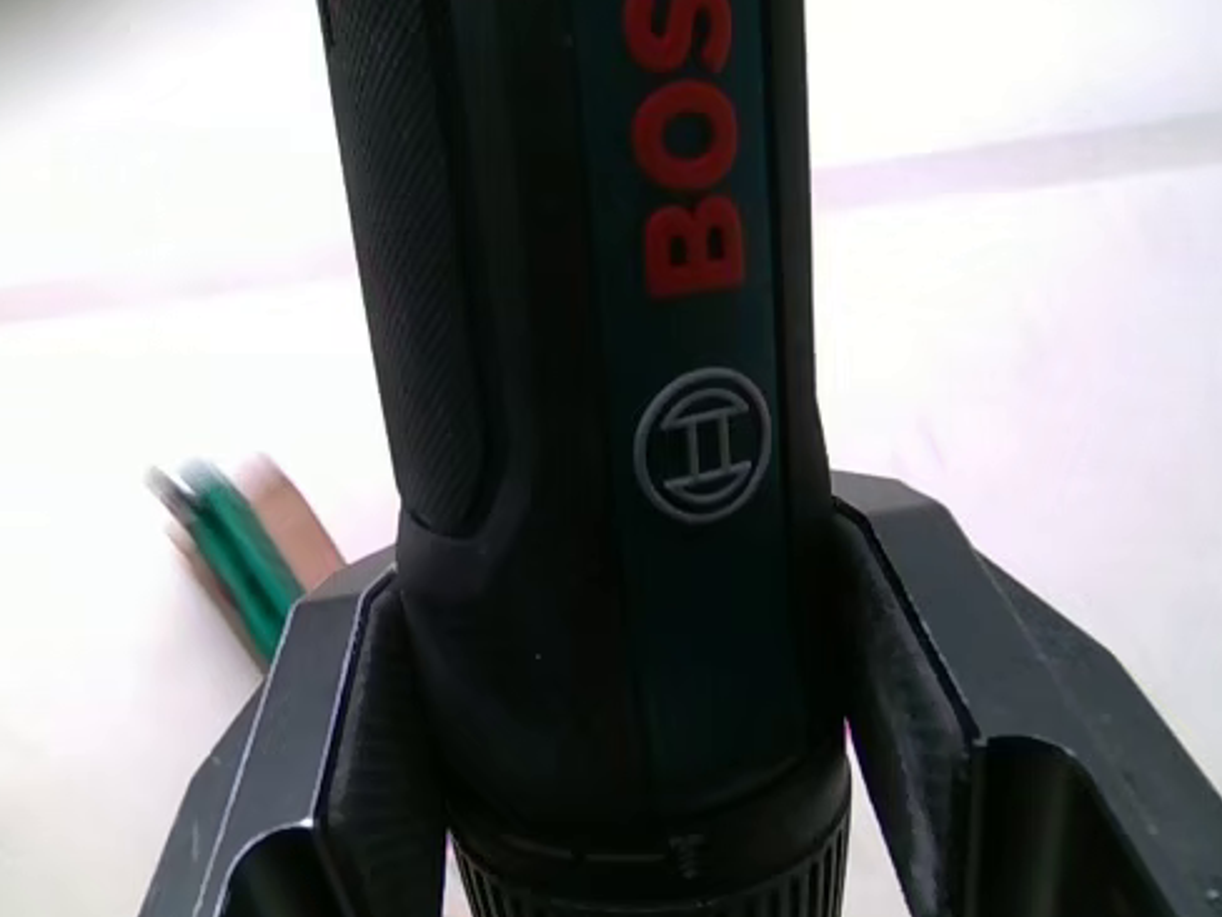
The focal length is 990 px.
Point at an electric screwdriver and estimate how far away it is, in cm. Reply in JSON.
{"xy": [567, 48], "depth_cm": 5.7}
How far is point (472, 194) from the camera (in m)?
0.06
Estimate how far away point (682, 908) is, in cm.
7.6
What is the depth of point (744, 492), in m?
0.07
